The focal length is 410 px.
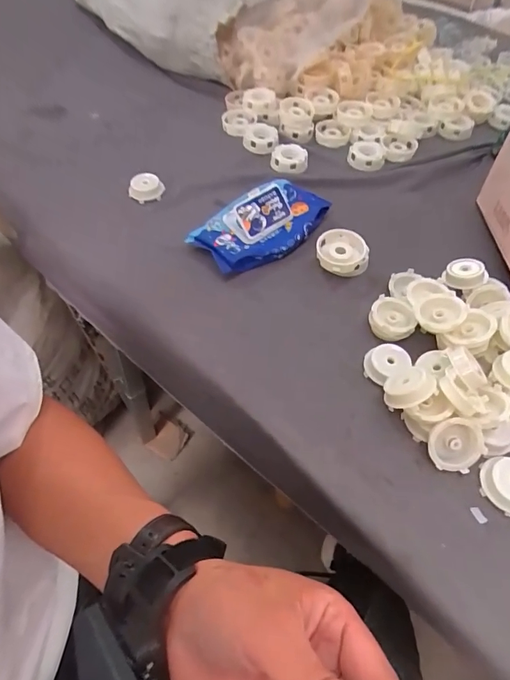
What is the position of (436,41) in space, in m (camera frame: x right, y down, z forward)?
(0.397, -0.654, 0.889)

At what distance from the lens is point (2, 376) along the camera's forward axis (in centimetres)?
30.7

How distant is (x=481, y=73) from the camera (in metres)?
0.861

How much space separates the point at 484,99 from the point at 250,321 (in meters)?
0.698

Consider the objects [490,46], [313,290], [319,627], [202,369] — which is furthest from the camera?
[490,46]

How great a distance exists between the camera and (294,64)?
2.572 feet

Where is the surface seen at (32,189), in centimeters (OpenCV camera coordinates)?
(-33.5, -22.7, 61.2)

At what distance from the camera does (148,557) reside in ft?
0.832

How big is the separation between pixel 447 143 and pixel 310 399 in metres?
0.603

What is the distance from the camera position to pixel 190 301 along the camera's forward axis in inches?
21.43

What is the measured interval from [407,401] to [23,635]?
39.0 cm

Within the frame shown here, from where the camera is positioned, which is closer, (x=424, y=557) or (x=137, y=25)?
(x=424, y=557)

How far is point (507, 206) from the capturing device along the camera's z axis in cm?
56.5

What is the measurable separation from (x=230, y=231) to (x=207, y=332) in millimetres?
158

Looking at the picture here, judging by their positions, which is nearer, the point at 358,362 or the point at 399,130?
the point at 358,362

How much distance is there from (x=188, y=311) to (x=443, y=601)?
1.326 ft

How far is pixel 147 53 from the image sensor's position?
0.803 metres

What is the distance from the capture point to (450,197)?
0.668 m

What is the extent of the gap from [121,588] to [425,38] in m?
1.097

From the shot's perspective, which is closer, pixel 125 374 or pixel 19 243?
pixel 19 243

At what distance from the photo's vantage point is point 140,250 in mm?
601

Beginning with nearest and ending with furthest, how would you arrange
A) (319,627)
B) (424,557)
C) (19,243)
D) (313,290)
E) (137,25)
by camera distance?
(319,627) < (424,557) < (313,290) < (19,243) < (137,25)

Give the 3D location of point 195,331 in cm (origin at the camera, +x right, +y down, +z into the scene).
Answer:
(-7.4, -1.1, 50.7)
